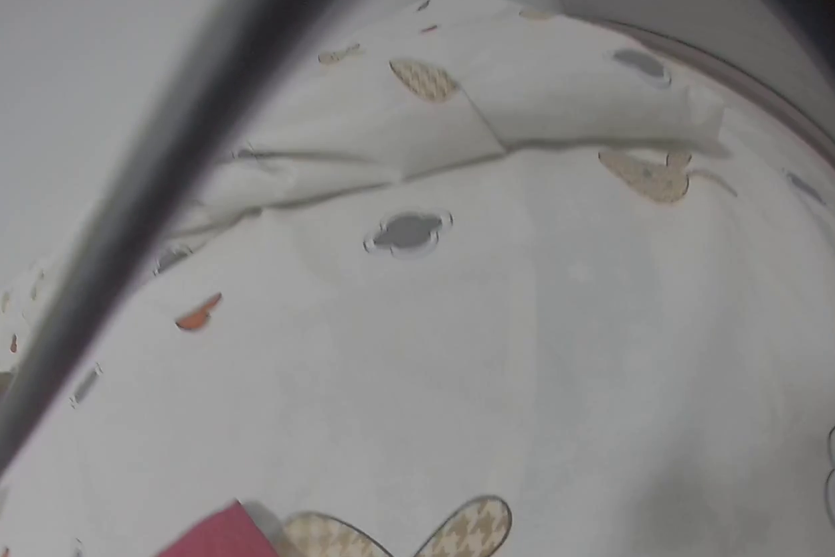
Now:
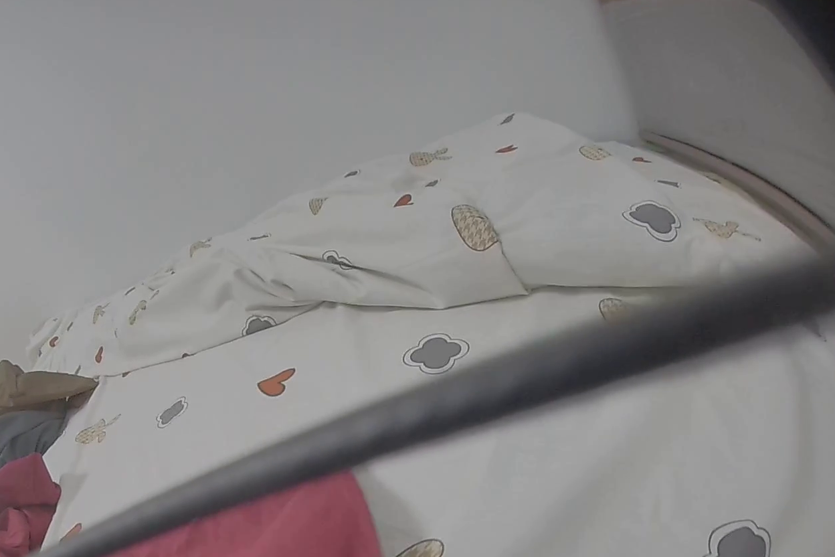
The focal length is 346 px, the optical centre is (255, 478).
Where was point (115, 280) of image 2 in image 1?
[19, 261]
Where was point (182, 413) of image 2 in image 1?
[96, 383]
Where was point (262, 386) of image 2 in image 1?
[182, 323]
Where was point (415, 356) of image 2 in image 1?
[379, 240]
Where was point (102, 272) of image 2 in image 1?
[4, 256]
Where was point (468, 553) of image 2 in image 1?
[550, 515]
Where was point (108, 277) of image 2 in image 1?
[11, 259]
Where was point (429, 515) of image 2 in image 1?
[469, 459]
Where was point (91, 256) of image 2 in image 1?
out of view
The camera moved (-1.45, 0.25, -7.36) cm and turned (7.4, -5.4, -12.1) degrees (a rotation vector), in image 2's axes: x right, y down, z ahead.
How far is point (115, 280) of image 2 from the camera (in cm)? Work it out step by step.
Match in image 1: (19, 261)
Lens distortion: too large to triangulate
Estimated depth ≈ 105.5 cm
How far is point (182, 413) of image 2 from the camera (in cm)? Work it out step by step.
Match in image 1: (96, 383)
Lens distortion: too large to triangulate
Estimated depth ≈ 37.9 cm
